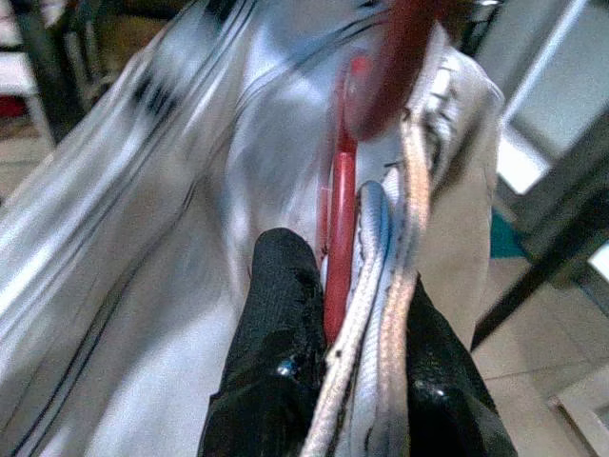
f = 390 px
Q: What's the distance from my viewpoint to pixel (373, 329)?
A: around 0.061m
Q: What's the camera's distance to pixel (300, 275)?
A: around 0.075m
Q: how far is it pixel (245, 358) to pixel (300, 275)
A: around 0.020m
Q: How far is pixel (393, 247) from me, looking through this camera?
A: around 0.065m
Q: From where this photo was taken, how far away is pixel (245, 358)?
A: around 0.061m
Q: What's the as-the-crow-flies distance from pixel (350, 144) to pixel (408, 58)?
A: around 0.020m
